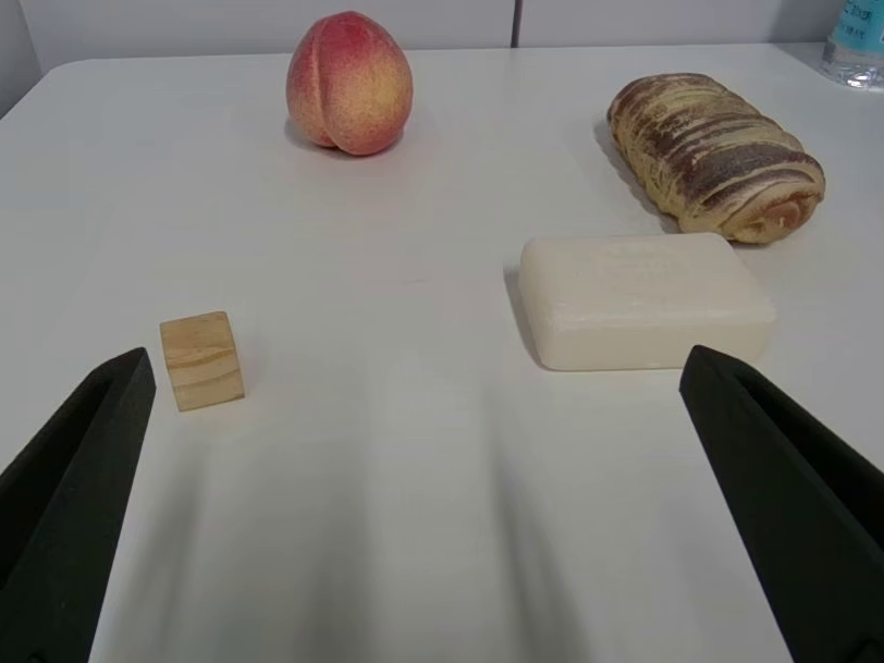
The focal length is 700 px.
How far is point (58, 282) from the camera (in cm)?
32.8
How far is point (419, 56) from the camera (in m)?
0.561
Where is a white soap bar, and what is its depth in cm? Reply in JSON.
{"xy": [640, 301], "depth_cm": 26.1}
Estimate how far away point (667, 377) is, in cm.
26.9
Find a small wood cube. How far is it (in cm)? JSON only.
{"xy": [203, 359], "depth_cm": 24.7}
